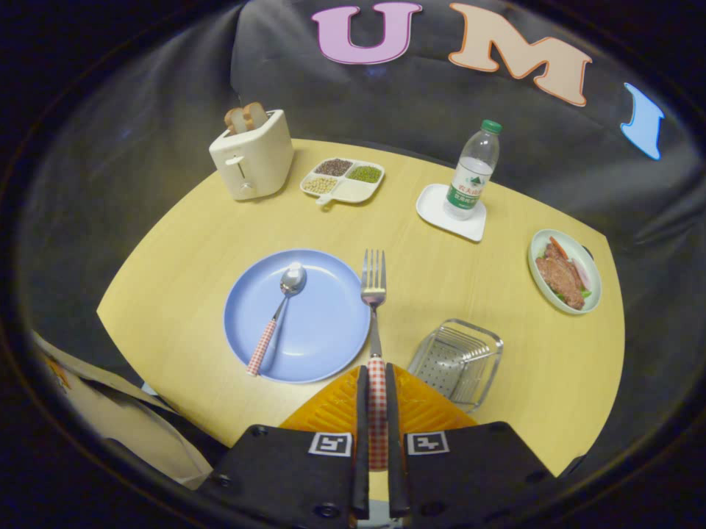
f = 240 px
Out of the spot at pixel (309, 224) and the single blue plate at (323, 330), which one is the farther away?
Between the spot at pixel (309, 224) and the single blue plate at (323, 330), the object deeper in the scene is the spot at pixel (309, 224).
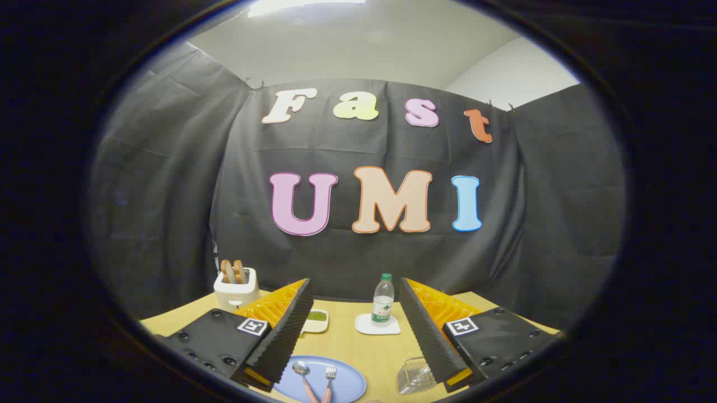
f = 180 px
Out of the spot at pixel (218, 277) and the spot at pixel (378, 174), which one is the farther away?
Between the spot at pixel (218, 277) and the spot at pixel (378, 174), the object deeper in the scene is the spot at pixel (378, 174).
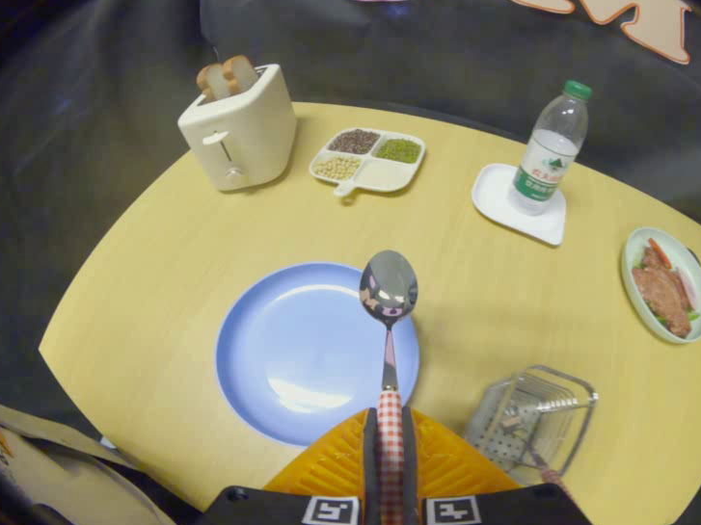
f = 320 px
Out of the white tray at (512, 217) and the blue plate at (291, 354), which one is the farther away?
Between the white tray at (512, 217) and the blue plate at (291, 354), the object deeper in the scene is the white tray.
